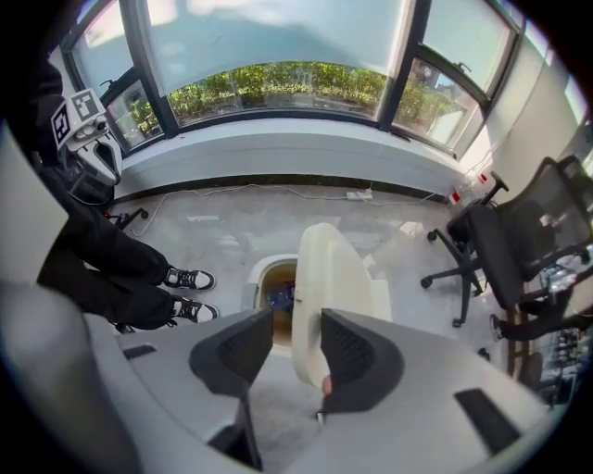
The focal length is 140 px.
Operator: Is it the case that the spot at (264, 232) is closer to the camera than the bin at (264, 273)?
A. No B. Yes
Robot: A.
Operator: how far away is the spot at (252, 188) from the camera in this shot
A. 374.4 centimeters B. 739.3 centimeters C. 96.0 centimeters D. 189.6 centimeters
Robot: C.
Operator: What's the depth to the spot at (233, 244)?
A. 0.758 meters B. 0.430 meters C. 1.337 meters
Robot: A.
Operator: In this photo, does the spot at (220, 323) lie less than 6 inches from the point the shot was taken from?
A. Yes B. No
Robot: A.
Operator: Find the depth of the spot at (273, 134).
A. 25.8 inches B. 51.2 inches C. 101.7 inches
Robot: A.
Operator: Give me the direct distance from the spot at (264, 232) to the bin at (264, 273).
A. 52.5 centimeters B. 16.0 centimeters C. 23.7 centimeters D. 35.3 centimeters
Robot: A.
